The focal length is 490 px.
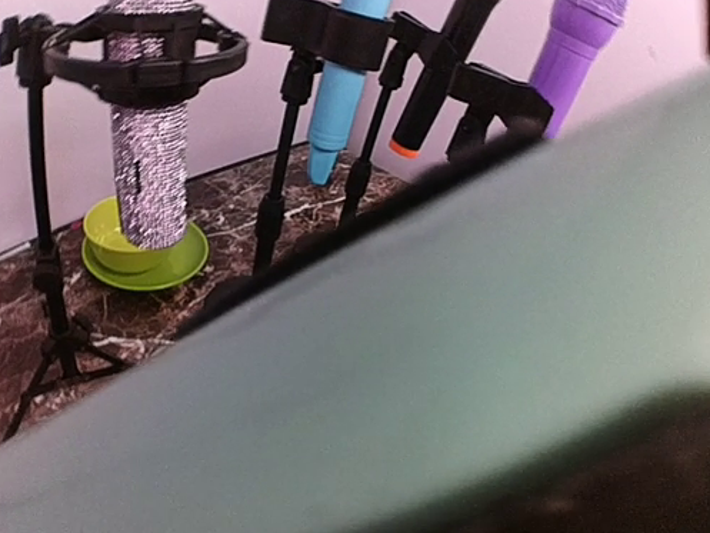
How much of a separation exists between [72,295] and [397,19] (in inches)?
17.34

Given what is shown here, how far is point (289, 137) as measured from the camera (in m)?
0.395

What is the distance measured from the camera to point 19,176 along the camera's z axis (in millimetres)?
478

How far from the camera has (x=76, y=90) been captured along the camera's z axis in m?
0.488

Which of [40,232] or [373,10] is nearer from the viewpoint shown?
[40,232]

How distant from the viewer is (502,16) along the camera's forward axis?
0.747 meters

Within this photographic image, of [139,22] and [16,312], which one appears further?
[16,312]

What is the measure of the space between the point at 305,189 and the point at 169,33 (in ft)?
1.907

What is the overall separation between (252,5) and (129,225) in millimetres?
538

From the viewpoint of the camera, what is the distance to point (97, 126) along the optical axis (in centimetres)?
54.3

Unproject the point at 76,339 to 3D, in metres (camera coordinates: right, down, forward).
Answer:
(-0.222, 0.057, 0.345)

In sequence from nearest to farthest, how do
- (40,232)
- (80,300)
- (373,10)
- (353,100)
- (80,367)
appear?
(40,232) < (373,10) < (353,100) < (80,367) < (80,300)

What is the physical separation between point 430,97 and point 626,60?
0.442 m

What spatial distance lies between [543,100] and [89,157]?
53.4 centimetres

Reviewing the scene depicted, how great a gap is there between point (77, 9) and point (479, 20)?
0.424 meters

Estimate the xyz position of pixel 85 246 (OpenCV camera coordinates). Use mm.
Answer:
(-306, -24, 499)

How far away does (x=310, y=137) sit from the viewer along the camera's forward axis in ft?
1.214

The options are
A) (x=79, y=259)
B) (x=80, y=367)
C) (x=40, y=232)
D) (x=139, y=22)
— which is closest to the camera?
(x=139, y=22)

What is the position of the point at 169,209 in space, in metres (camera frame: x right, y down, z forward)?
(-0.097, -0.030, 0.243)

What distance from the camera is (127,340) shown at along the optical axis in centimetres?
44.4

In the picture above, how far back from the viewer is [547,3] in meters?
0.692

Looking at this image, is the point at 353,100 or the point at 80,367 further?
the point at 80,367

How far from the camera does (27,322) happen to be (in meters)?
0.420
